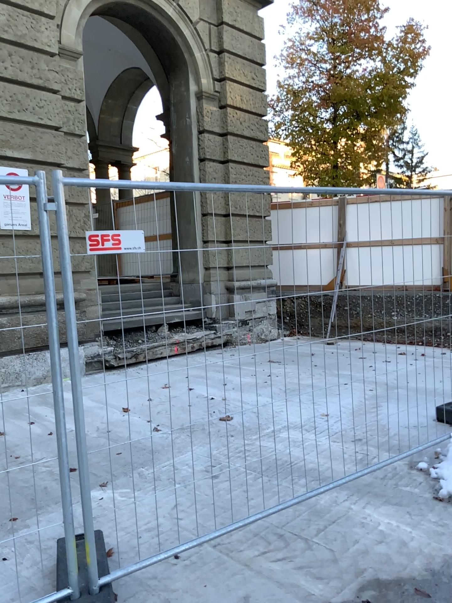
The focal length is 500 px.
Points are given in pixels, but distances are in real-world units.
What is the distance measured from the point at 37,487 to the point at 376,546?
238 cm

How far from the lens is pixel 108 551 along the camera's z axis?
272 cm

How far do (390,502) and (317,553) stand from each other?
74 centimetres

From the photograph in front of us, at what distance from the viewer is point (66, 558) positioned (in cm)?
219

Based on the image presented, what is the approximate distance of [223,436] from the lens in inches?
170

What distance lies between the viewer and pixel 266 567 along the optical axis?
2516 mm

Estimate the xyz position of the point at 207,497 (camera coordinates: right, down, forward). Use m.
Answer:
(-0.12, 1.35, 3.34)

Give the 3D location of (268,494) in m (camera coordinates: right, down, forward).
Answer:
(0.29, 1.33, 3.32)

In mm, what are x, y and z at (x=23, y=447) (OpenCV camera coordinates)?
(-1770, 1340, 4383)

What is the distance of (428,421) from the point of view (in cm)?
427

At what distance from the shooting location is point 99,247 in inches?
87.2

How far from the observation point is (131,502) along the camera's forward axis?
3.29 meters

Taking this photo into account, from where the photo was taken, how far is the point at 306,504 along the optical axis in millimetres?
3145

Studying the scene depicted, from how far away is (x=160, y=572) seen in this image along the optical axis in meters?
2.50
